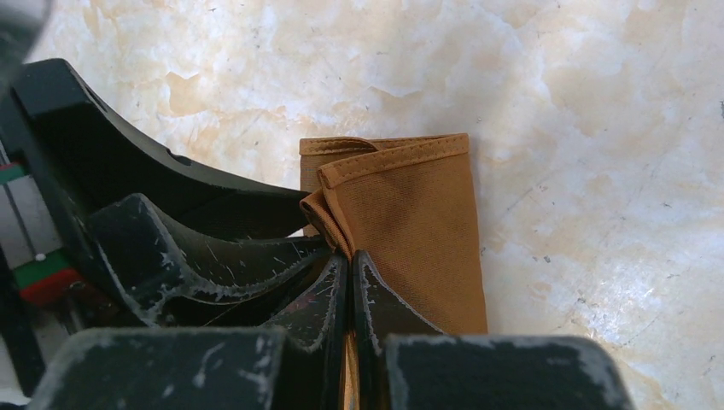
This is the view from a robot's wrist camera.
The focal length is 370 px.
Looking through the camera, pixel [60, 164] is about 83 mm away.
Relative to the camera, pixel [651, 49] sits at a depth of 146 mm.
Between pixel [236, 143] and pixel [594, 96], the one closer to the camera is pixel [594, 96].
